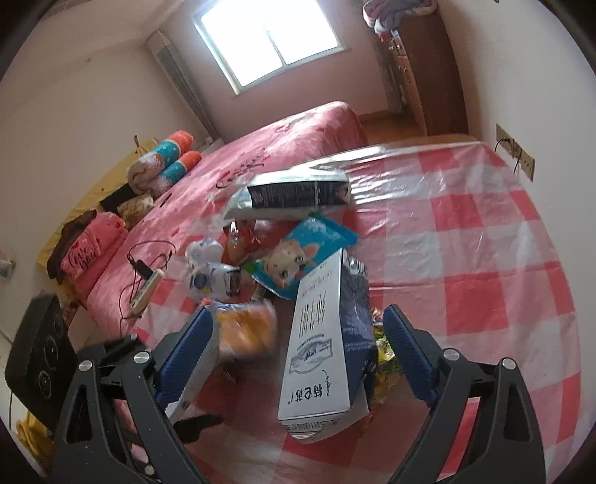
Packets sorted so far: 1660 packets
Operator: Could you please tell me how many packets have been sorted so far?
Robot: So far, 1660 packets have been sorted.
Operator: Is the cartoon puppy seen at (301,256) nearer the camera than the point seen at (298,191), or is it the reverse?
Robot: the cartoon puppy
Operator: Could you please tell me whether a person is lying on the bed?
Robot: No, nobody is lying on the bed.
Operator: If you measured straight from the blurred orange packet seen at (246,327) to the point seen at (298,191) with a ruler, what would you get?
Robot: 17.7 cm
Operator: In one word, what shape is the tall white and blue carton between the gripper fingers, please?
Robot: Rectangular
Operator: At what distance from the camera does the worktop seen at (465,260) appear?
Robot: 17.2 cm
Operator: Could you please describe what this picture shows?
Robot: A two-fingered gripper reaches over a table with a red and white checked cover holding a box and several packets, with a pink-covered bed and a bright window behind it.
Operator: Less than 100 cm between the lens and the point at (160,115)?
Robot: no
